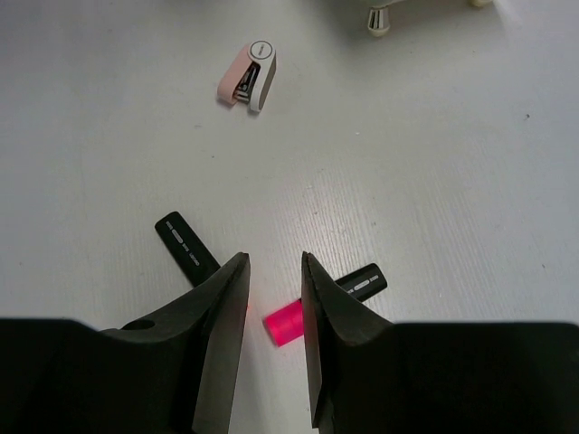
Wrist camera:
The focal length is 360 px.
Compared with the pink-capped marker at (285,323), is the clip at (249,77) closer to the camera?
No.
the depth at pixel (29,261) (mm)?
About 297 millimeters from the camera.
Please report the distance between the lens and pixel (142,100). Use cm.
Approximately 34 centimeters.
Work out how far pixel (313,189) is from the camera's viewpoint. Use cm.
About 33 centimeters.
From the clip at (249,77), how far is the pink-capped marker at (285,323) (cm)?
The distance is about 22 centimeters.
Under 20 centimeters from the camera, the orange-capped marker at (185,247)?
No.
